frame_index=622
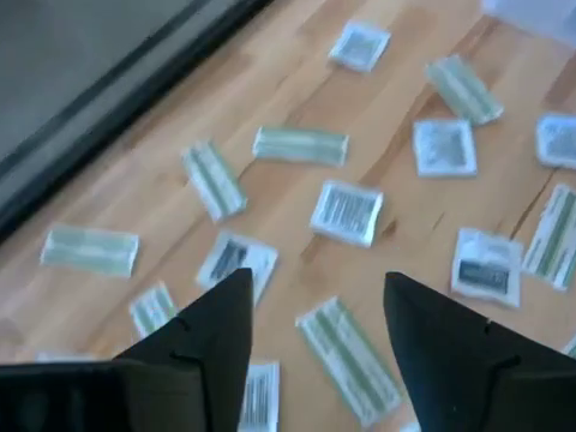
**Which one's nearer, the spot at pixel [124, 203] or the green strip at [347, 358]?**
the green strip at [347, 358]

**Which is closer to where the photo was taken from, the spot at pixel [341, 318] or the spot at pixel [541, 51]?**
the spot at pixel [341, 318]

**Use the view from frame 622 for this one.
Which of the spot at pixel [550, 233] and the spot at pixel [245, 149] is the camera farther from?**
the spot at pixel [245, 149]

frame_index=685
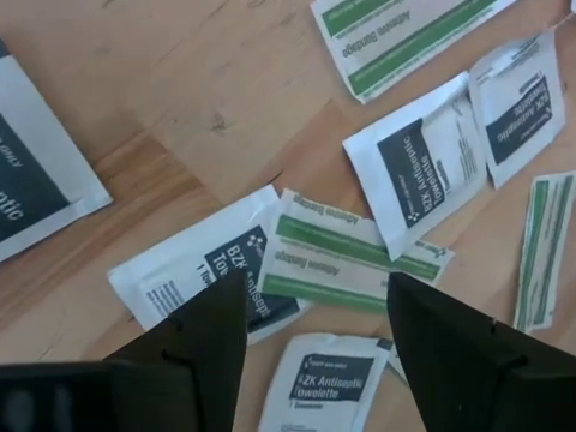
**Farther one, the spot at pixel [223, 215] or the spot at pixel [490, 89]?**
the spot at pixel [490, 89]

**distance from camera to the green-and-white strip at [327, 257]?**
approximately 140 mm

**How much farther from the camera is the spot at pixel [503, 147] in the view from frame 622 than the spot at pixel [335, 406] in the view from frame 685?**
191 mm

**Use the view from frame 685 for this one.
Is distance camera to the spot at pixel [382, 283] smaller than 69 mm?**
no

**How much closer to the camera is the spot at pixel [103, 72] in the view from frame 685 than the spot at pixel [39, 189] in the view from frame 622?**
273 mm

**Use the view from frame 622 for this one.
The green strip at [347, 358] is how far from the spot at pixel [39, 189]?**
approximately 322 mm

